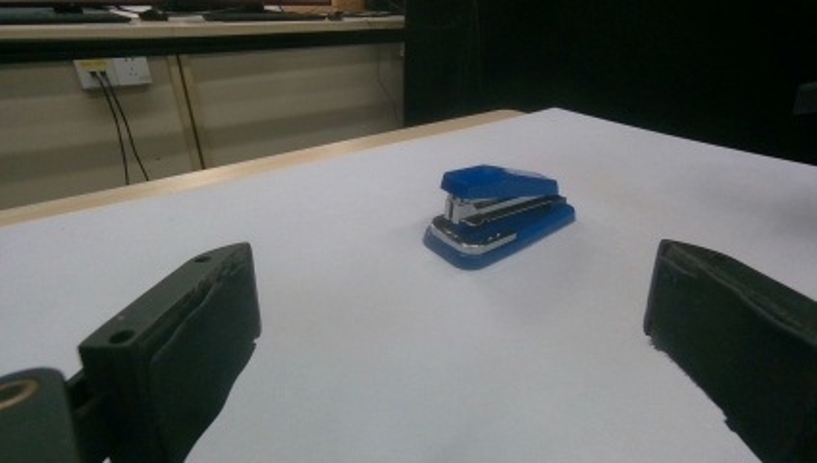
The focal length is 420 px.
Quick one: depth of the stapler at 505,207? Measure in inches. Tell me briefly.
Seen from the camera, the stapler at 505,207 lies at a depth of 12.7in.
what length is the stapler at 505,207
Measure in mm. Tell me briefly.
Lengthwise, the stapler at 505,207 comes in at around 114mm.
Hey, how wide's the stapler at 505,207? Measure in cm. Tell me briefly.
From the image, the width of the stapler at 505,207 is estimated at 6.8cm.
